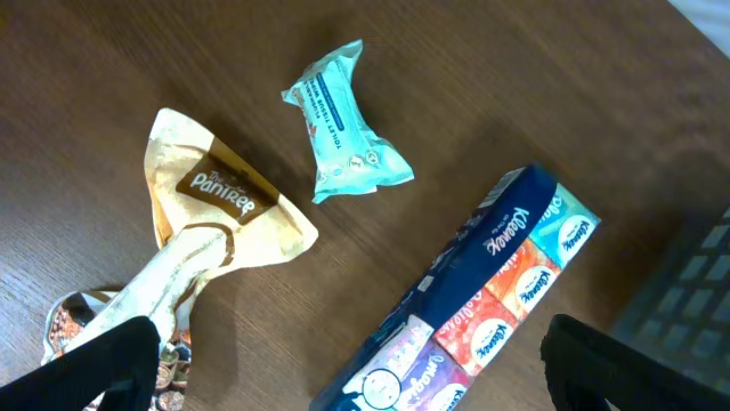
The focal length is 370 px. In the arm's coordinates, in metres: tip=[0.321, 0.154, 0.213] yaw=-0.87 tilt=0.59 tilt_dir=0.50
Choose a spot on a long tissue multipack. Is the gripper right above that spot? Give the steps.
Long tissue multipack: pixel (445, 331)
Where the gripper would land: (329, 276)
Error right in the picture ~ 0.083 m
Error up in the picture ~ -0.035 m
Picture right, in the arm's axes = (cos(yaw), sin(yaw)) = (cos(-0.87), sin(-0.87)) = (0.645, -0.764)
Picture up, in the arm's axes = (-sin(yaw), cos(yaw)) = (0.764, 0.645)
Move = error right * picture right + error up * picture up = 0.083 * (0.645, -0.764) + (-0.035) * (0.764, 0.645) = (0.027, -0.086) m
Goal = tip + move = (0.321, 0.154) + (0.027, -0.086) = (0.348, 0.068) m
Length of the move = sqrt(0.027**2 + (-0.086)**2) = 0.090 m
Lined up (within 0.02 m)? 0.090 >= 0.02, so no
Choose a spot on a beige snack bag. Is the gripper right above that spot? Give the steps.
Beige snack bag: pixel (232, 227)
Where the gripper would land: (329, 276)
Error right in the picture ~ -0.073 m
Error up in the picture ~ 0.038 m
Picture right, in the arm's axes = (cos(yaw), sin(yaw)) = (cos(-0.87), sin(-0.87)) = (0.645, -0.764)
Picture up, in the arm's axes = (-sin(yaw), cos(yaw)) = (0.764, 0.645)
Move = error right * picture right + error up * picture up = -0.073 * (0.645, -0.764) + 0.038 * (0.764, 0.645) = (-0.018, 0.080) m
Goal = tip + move = (0.321, 0.154) + (-0.018, 0.080) = (0.303, 0.234) m
Length of the move = sqrt((-0.018)**2 + 0.080**2) = 0.082 m
Lined up (within 0.02 m)? 0.082 >= 0.02, so no
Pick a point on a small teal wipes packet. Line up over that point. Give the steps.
Small teal wipes packet: pixel (361, 164)
Where the gripper would land: (329, 276)
Error right in the picture ~ 0.021 m
Error up in the picture ~ 0.087 m
Picture right, in the arm's axes = (cos(yaw), sin(yaw)) = (cos(-0.87), sin(-0.87)) = (0.645, -0.764)
Picture up, in the arm's axes = (-sin(yaw), cos(yaw)) = (0.764, 0.645)
Move = error right * picture right + error up * picture up = 0.021 * (0.645, -0.764) + 0.087 * (0.764, 0.645) = (0.080, 0.040) m
Goal = tip + move = (0.321, 0.154) + (0.080, 0.040) = (0.401, 0.194) m
Length of the move = sqrt(0.080**2 + 0.040**2) = 0.089 m
Already lined up (within 0.02 m)? 0.089 >= 0.02, so no
